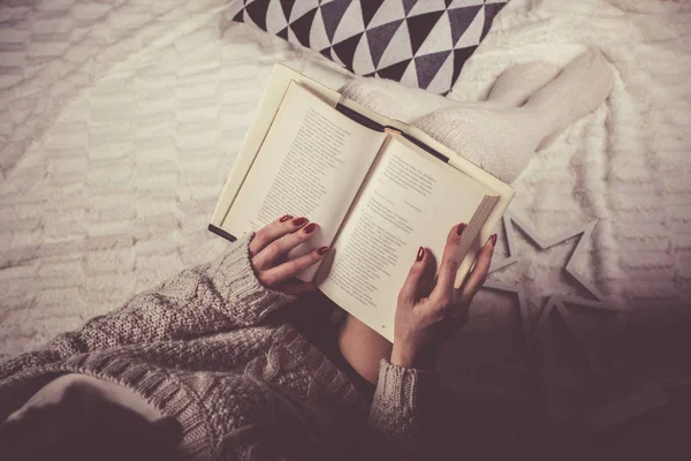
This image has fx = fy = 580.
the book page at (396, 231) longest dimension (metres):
0.185
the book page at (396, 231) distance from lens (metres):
0.609
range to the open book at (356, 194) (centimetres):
62.4
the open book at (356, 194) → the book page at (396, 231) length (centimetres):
6.0
